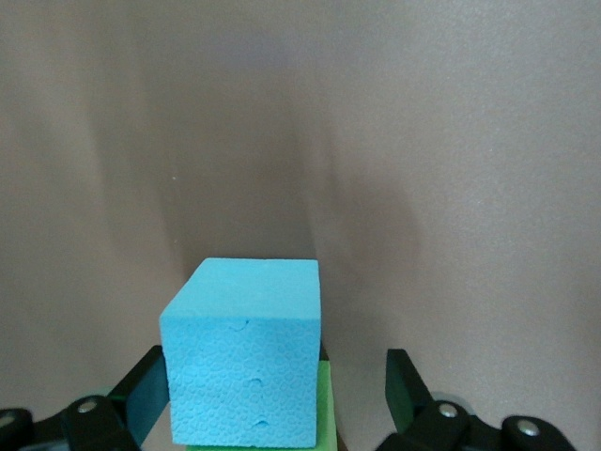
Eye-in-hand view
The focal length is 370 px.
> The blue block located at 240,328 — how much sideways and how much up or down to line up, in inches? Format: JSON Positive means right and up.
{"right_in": -0.5, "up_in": 1.2}
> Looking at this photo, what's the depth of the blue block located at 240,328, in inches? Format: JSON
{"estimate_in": 5.1}
